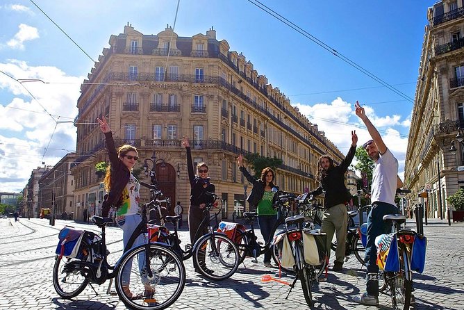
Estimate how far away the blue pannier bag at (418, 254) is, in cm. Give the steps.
Opposite edges: (420, 236), (417, 272)
True size ≈ 33.3 cm
Size in pixels = √((420 - 417)² + (272 - 236)²) = 36 px
Focal length ≈ 400 px
Distance = focal length × true size / size in pixels = 400 × 33.3 / 36 = 370.0 cm
